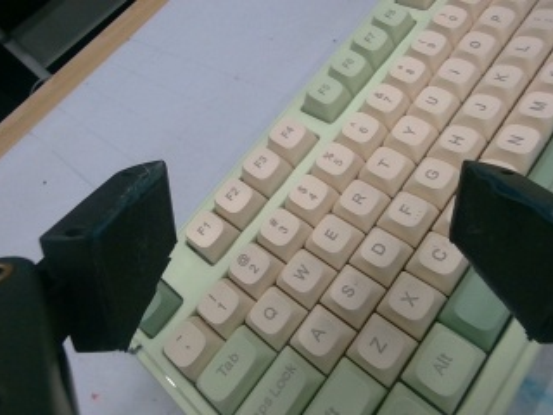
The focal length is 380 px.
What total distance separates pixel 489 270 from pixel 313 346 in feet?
0.216

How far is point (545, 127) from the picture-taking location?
14.1cm

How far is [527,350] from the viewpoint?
115mm

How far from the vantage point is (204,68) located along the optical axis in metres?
0.288

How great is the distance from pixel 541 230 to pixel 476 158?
8.6 cm

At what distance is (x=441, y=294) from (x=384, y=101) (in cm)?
8.8

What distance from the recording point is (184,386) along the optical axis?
0.141 metres

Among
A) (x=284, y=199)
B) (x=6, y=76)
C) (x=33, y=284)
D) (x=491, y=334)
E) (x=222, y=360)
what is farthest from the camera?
(x=6, y=76)

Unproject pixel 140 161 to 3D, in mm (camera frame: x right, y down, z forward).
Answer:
(-92, -31, 259)

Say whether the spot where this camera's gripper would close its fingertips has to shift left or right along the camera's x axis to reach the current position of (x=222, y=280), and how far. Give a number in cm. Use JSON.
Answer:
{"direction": "left", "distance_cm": 3.1}

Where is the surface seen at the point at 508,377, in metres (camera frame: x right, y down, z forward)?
(0.072, 0.053, 0.113)

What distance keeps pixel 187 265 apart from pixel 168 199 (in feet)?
0.234

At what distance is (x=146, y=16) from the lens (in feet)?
1.240

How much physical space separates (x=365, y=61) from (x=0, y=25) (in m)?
1.542

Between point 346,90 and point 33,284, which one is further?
point 346,90

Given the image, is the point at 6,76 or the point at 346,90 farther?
the point at 6,76

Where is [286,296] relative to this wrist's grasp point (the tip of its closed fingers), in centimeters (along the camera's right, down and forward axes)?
(-0.6, 3.8, 3.5)

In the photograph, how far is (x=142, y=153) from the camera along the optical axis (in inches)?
10.35

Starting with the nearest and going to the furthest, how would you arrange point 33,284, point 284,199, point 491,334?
point 33,284 → point 491,334 → point 284,199

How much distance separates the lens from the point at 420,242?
13.9 centimetres

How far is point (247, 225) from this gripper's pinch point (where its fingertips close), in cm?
6.3

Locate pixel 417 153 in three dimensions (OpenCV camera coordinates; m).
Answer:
(0.059, -0.023, 0.154)

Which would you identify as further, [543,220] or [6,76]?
[6,76]

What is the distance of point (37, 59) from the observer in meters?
1.374

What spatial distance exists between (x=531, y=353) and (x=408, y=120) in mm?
99

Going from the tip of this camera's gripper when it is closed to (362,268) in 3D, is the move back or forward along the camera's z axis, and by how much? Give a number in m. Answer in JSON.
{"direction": "forward", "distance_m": 0.032}

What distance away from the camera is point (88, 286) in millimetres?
71
